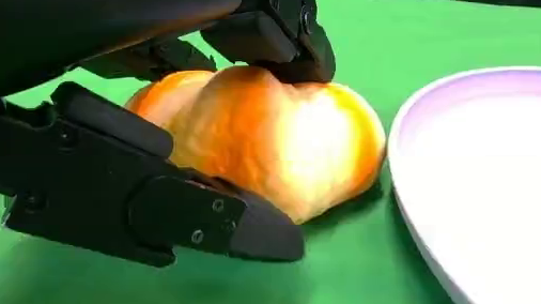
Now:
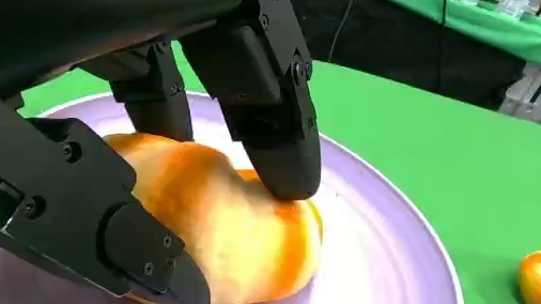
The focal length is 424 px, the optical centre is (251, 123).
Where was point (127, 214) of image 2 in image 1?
on the gripper
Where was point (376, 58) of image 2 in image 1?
out of view
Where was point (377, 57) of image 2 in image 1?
out of view
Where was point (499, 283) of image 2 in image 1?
out of view
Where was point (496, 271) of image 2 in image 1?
out of view
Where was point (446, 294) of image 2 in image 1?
out of view
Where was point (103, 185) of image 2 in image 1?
on the gripper
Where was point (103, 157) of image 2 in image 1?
on the gripper
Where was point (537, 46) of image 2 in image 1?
out of view
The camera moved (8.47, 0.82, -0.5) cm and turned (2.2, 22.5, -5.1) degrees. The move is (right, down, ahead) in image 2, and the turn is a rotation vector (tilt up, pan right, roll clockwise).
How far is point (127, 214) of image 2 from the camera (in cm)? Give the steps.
Match in image 1: it moves with the camera, so can't triangulate
Depth ~ 9.4 cm
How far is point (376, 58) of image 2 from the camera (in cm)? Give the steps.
Match in image 1: out of view, so can't triangulate
Depth ~ 81.2 cm
